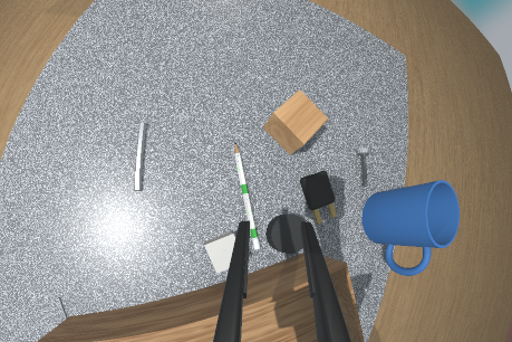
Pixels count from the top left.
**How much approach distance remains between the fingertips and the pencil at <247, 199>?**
The pencil at <247, 199> is 11.8 cm ahead.

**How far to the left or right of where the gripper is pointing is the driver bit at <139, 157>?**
For the driver bit at <139, 157>: 14.2 cm left.

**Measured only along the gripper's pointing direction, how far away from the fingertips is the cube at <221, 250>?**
Something like 5.9 cm.

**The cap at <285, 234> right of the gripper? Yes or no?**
Yes.

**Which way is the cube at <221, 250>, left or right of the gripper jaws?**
I'm going with left.

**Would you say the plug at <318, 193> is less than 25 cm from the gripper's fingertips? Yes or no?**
Yes.

